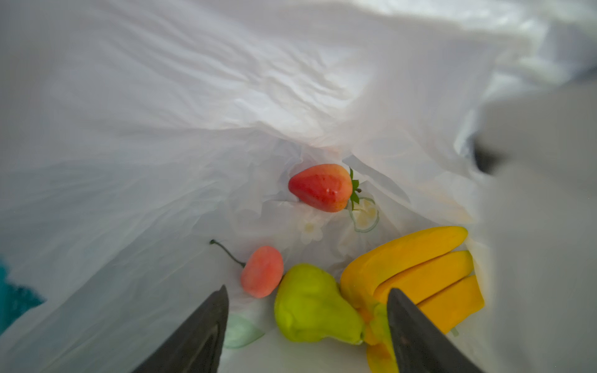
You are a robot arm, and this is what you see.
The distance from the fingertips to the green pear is 10.0 cm.
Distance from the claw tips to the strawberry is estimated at 15.3 cm.
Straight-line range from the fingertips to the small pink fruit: 11.5 cm.
